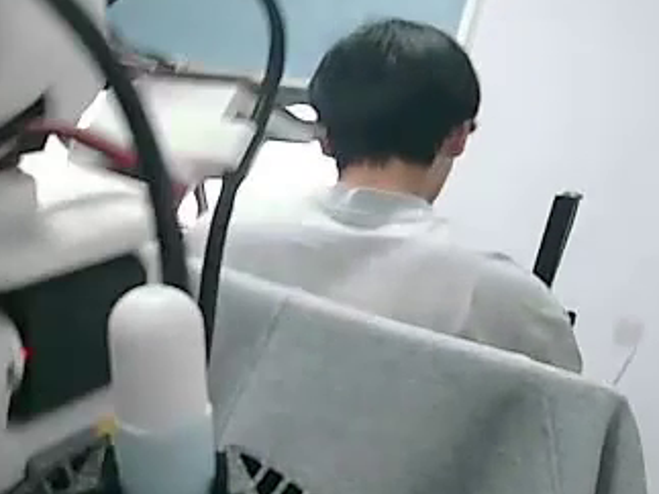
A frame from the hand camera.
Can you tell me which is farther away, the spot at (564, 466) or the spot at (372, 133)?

The spot at (372, 133)

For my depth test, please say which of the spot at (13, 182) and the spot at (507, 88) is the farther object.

The spot at (507, 88)

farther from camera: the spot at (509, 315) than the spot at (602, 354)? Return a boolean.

False

